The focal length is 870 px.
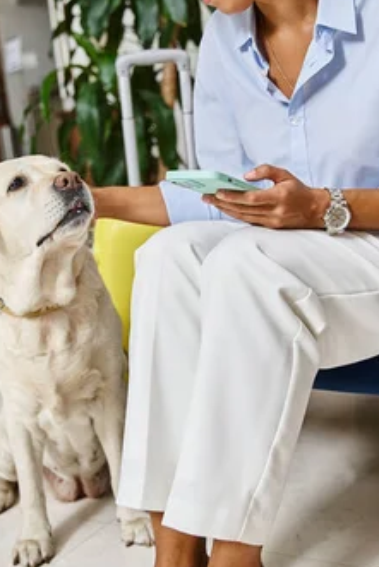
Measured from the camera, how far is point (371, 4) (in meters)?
1.48

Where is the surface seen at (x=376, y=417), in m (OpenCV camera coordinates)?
(0.50, 0.36, 2.37)

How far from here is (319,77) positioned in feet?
4.99

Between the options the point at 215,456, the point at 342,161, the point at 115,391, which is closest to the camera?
the point at 215,456

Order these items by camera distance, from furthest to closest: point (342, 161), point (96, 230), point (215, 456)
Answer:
1. point (96, 230)
2. point (342, 161)
3. point (215, 456)

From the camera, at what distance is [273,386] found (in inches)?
50.9

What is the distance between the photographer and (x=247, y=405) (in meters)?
1.28

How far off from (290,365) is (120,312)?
93 cm

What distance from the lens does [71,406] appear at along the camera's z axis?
1803 millimetres

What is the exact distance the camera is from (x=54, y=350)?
5.65ft

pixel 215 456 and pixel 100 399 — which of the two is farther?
pixel 100 399

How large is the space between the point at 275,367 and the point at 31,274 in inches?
23.1

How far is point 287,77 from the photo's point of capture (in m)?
1.61

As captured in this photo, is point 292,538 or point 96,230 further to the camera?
point 96,230

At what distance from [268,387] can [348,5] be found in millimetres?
677

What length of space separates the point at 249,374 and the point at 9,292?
2.03 feet

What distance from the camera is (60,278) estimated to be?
1695 millimetres

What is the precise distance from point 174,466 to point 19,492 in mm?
789

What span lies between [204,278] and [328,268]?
0.63 ft

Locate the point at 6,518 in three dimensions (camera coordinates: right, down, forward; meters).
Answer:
(-0.42, 0.54, 2.04)

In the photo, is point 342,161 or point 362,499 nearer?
point 342,161

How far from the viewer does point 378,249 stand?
4.64 ft

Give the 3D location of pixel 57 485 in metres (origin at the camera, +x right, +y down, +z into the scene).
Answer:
(-0.31, 0.48, 2.09)
